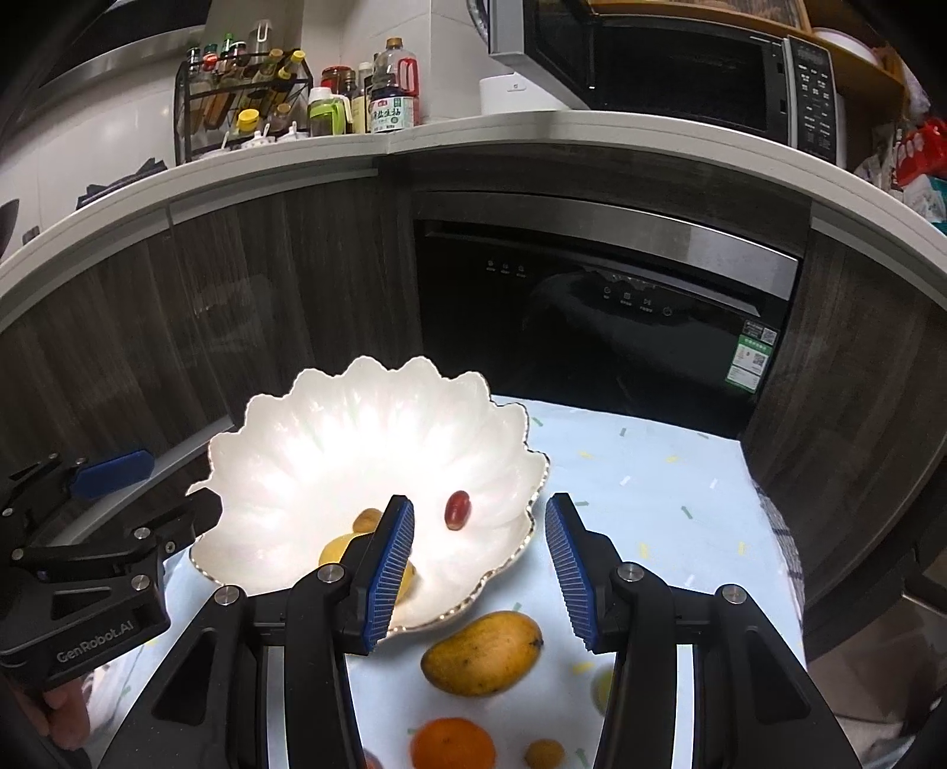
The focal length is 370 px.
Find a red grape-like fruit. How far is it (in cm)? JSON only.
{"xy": [457, 510], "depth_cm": 27.6}
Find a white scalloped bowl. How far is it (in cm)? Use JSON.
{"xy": [356, 438], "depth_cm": 35.0}
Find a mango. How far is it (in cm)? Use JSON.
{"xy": [483, 652], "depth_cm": 17.7}
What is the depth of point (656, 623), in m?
0.058
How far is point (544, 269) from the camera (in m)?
0.471
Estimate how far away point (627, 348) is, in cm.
45.2
